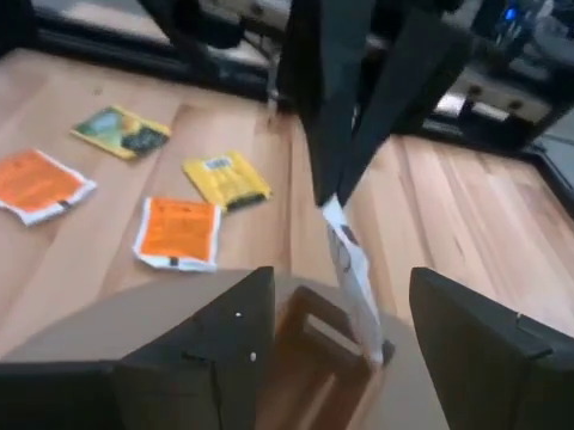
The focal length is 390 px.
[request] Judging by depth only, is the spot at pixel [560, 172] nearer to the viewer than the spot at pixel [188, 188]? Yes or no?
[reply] no
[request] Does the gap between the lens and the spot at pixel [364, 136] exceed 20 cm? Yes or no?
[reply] no
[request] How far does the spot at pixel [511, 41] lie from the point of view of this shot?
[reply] ~16.0 cm
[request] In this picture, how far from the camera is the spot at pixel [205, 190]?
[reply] ~37.1 cm
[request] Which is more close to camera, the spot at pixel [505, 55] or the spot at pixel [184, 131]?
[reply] the spot at pixel [505, 55]
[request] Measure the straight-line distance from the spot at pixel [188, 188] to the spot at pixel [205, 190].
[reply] ~1.6 cm
